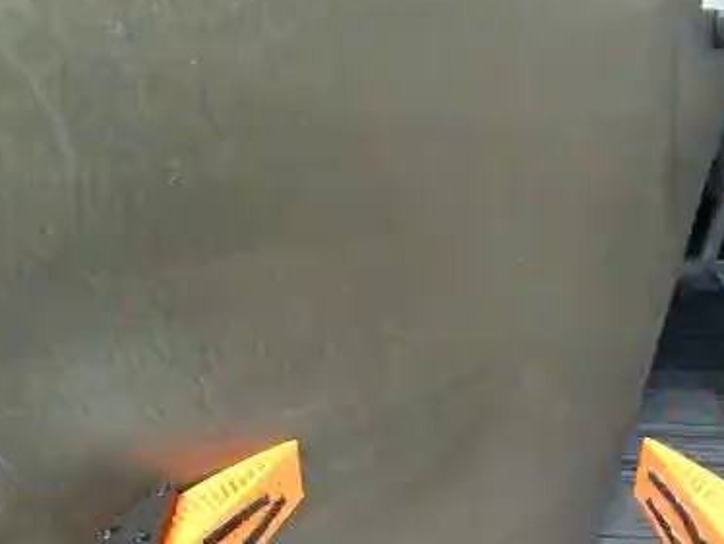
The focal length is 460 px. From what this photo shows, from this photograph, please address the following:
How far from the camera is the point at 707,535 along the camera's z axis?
0.341 feet

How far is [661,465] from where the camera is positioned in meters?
0.135

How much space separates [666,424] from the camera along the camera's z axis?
1.088 meters

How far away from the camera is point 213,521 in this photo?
137 millimetres

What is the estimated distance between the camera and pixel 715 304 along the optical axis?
148.1 cm
